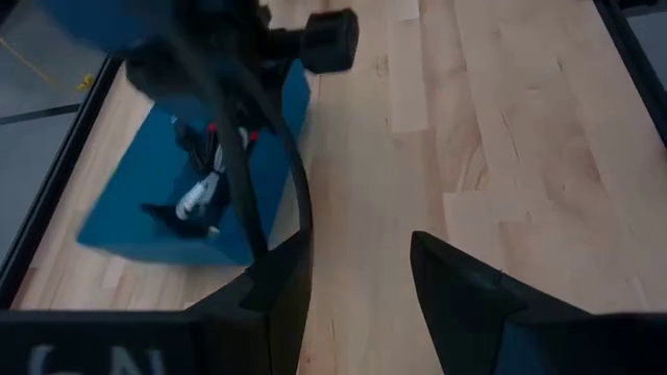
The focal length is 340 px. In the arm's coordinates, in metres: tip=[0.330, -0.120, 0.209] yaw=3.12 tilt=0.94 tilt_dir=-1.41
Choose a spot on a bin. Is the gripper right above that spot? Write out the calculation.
Bin: pixel (116, 213)
Where the gripper would land: (408, 346)
Gap right in the image ≈ -0.284 m
Gap up in the image ≈ 0.127 m
Image right, in the arm's axes = (cos(yaw), sin(yaw)) = (cos(3.12), sin(3.12)) = (-1.000, 0.022)
Image up, in the arm's axes = (-sin(yaw), cos(yaw)) = (-0.022, -1.000)
Move = gap right × image right + gap up × image up = -0.284 × (-1.000, 0.022) + 0.127 × (-0.022, -1.000) = (0.281, -0.133) m
New position = tip + move = (0.330, -0.120) + (0.281, -0.133) = (0.611, -0.253) m
Length of the move = √(0.281² + (-0.133)²) = 0.311 m
Lined up (within 0.02 m)? 0.311 ≥ 0.02, so no
